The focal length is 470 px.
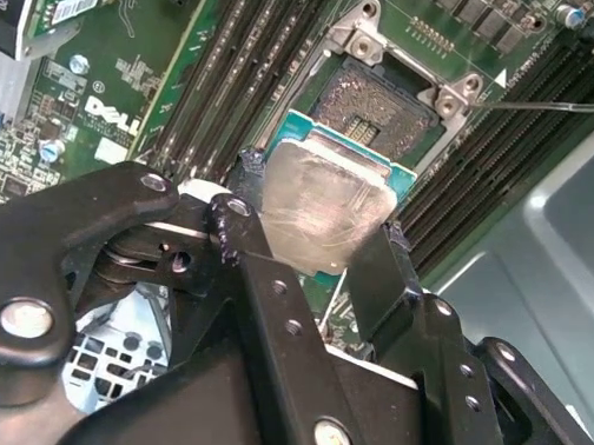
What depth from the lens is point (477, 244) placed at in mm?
252

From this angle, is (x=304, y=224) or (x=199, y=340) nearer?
(x=199, y=340)

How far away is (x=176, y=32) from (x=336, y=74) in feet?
0.226

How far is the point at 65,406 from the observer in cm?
6.0

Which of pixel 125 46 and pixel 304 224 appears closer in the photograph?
pixel 304 224

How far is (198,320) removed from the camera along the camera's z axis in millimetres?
97

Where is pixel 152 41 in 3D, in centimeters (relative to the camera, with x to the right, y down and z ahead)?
(-6.0, -7.6, 19.6)

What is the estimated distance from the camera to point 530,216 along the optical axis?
23.2 centimetres

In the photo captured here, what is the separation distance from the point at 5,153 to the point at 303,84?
148 millimetres

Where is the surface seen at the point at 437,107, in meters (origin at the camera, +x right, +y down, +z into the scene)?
(0.061, -0.050, 0.206)

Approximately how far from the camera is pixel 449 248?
0.254 metres

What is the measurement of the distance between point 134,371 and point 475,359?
0.843 ft

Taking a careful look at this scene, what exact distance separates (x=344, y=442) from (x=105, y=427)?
0.030m

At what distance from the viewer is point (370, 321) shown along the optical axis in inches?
5.10

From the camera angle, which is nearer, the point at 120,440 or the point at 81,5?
the point at 120,440

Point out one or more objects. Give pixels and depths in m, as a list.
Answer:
- thin metal locking lever (563, 106): 0.209 m
- cpu (323, 203): 0.144 m

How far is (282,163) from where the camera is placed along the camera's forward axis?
13.7 cm

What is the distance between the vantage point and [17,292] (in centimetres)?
6.1
